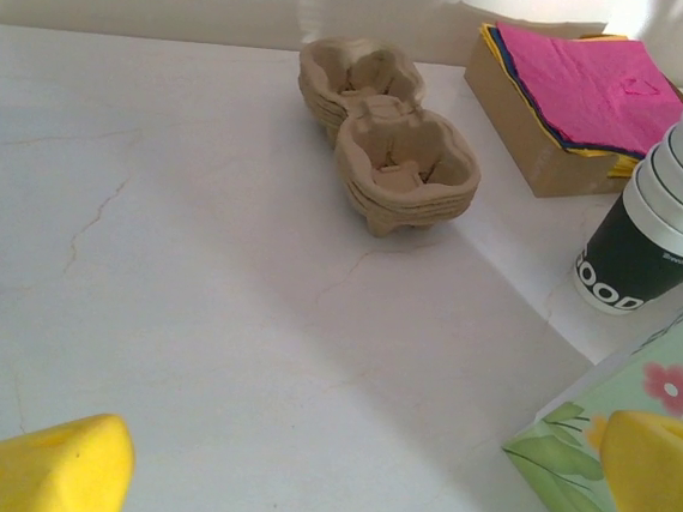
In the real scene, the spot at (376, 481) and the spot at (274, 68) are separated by 43.2 cm, point to point.
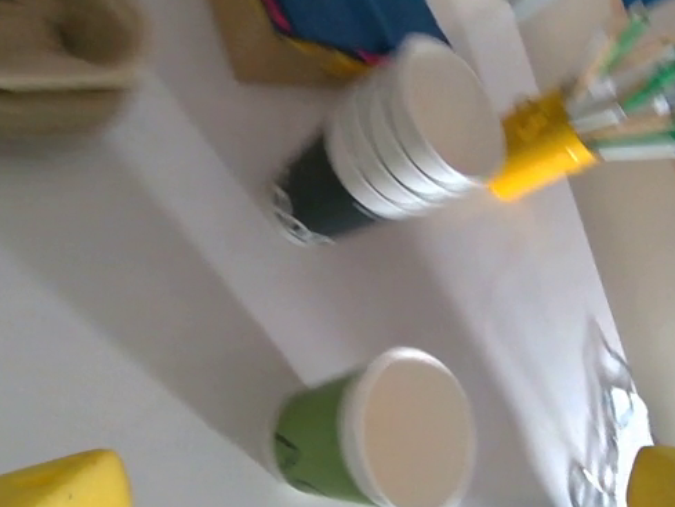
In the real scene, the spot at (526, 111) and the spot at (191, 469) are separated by 45.7 cm, point to point.
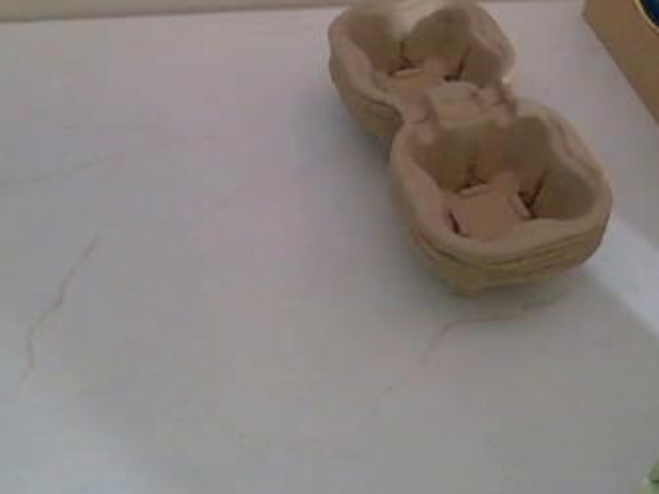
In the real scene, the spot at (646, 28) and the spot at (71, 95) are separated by 39.8 cm, point to point.
